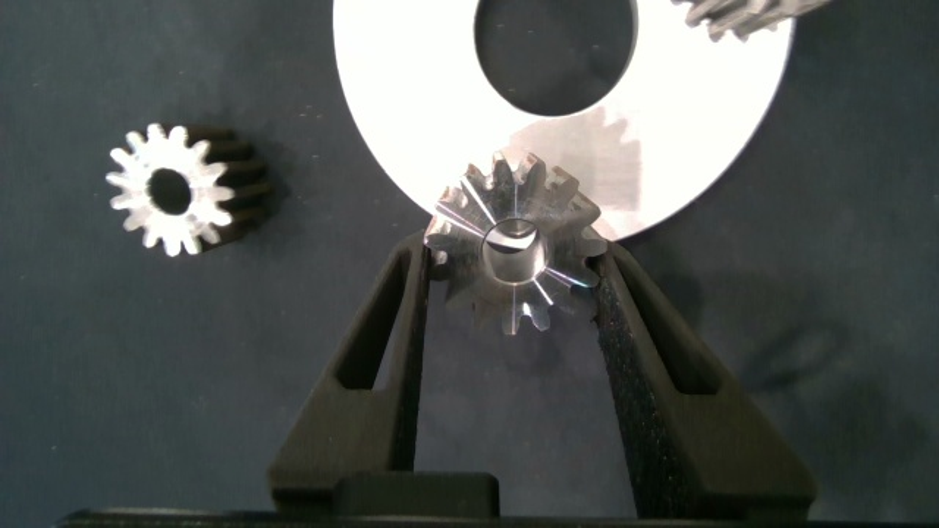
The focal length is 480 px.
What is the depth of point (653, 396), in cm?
7.8
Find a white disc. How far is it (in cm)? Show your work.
Location: (647, 147)
Endpoints: (355, 119), (760, 119)
Size in the image = 760 − 355 = 405 px
Real size ≈ 13.2 cm
Distance = focal length × real size / size in the image = 480 × 13.2 / 405 = 15.6 cm
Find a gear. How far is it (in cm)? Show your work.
Location: (509, 236)
Endpoints: (448, 302), (578, 183)
Size in the image = √((578 − 448)² + (302 − 183)²) = 176 px
Real size ≈ 4.3 cm
Distance = focal length × real size / size in the image = 480 × 4.3 / 176 = 11.7 cm
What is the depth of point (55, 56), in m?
0.169
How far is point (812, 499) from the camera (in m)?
0.063
